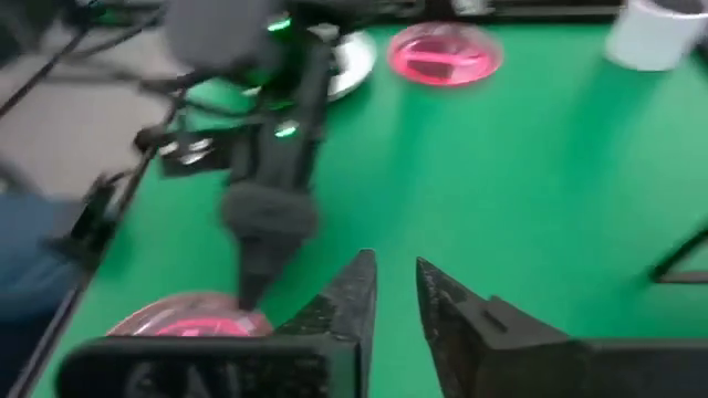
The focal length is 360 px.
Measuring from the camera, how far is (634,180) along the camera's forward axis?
1.183 feet

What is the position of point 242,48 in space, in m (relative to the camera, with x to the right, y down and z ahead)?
(-0.060, -0.080, 0.189)

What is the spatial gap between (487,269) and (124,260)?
0.323m

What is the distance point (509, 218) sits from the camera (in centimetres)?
34.0

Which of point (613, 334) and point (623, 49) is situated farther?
point (623, 49)

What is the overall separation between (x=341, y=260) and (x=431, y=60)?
0.318 m

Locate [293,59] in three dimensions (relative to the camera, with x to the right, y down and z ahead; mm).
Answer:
(-40, -89, 228)

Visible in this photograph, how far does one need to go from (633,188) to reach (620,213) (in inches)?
1.56

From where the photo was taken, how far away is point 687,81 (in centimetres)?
45.0

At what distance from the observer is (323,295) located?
0.074 meters

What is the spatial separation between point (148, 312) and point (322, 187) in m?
0.186

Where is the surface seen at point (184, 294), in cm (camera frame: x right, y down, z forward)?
(-14.3, 7.9, 29.7)

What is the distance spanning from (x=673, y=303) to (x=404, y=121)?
29.8 cm

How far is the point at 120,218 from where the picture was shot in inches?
13.78

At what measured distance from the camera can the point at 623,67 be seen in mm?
470

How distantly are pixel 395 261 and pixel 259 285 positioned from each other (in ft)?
0.394

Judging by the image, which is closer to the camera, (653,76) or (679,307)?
(679,307)

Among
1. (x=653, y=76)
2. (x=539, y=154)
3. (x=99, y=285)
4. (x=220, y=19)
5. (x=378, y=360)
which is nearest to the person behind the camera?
(x=220, y=19)

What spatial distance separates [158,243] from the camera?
0.333 metres

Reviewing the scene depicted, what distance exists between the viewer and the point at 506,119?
41.9cm

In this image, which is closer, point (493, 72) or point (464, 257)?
point (464, 257)

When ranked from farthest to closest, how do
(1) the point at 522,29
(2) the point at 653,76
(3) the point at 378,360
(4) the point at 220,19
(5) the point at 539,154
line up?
(1) the point at 522,29
(2) the point at 653,76
(5) the point at 539,154
(3) the point at 378,360
(4) the point at 220,19

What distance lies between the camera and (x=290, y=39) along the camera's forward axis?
8.33 inches
